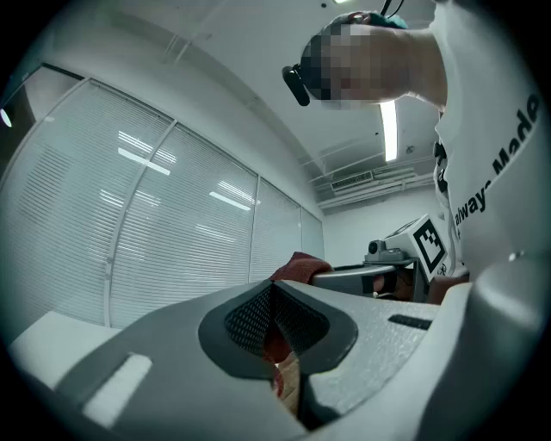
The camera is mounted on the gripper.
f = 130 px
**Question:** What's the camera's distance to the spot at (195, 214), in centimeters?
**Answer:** ~92.3cm

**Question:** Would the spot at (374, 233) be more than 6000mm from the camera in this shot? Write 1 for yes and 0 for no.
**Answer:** 0

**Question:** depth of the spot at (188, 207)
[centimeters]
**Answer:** ~88.7cm

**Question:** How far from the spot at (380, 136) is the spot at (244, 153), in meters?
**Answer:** ~2.446m

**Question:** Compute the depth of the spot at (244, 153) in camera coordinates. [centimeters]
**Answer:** ~143.1cm

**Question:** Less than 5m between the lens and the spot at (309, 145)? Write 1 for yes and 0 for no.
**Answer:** 1

